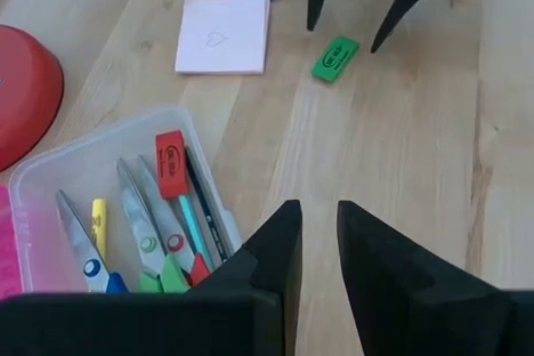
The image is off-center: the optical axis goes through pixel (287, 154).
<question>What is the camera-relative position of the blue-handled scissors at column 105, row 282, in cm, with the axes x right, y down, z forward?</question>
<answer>-11.3, 8.0, 22.8</answer>
